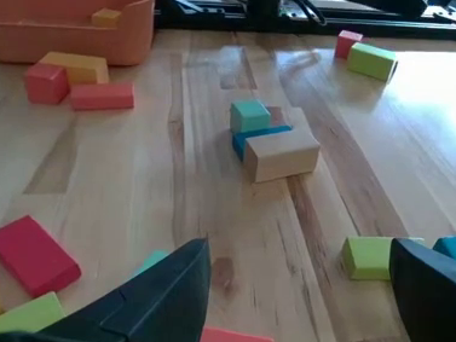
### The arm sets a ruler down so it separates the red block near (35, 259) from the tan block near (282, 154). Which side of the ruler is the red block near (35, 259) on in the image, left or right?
left

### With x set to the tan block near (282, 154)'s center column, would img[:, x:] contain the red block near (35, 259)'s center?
no

